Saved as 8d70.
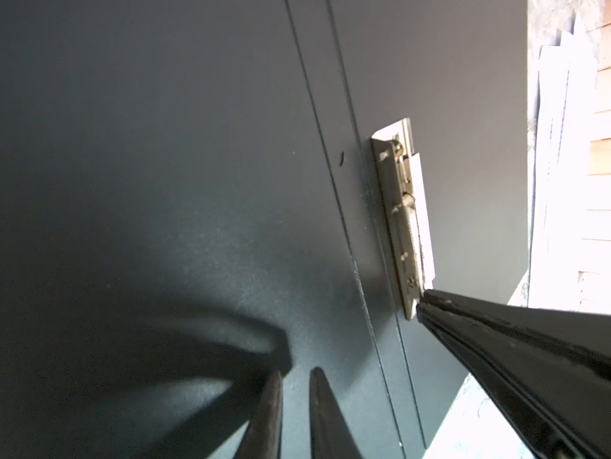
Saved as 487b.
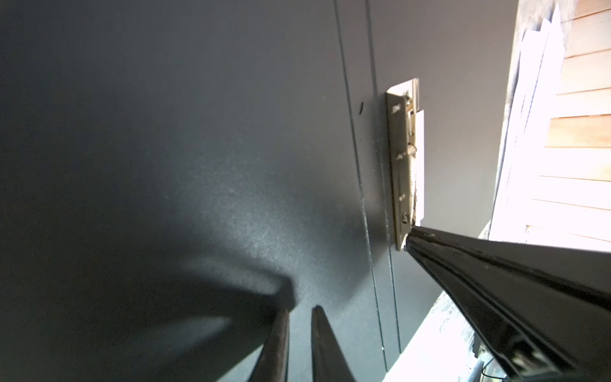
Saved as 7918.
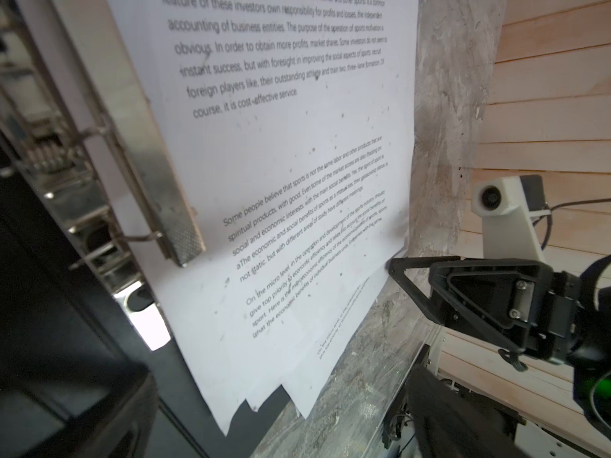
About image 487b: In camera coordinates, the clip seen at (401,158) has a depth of 0.117 m.
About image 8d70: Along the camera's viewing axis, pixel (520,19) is 0.215 m out.
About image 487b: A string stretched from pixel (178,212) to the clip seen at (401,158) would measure 0.109 m.
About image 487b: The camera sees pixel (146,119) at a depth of 0.055 m.
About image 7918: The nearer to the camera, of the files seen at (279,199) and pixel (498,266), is the files seen at (279,199).
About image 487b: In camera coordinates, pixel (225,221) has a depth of 0.072 m.
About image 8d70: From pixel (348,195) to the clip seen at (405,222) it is 0.032 m.
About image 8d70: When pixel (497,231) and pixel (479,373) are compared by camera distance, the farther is pixel (497,231).
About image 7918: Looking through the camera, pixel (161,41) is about 0.073 m away.
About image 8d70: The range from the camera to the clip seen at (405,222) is 0.121 m.
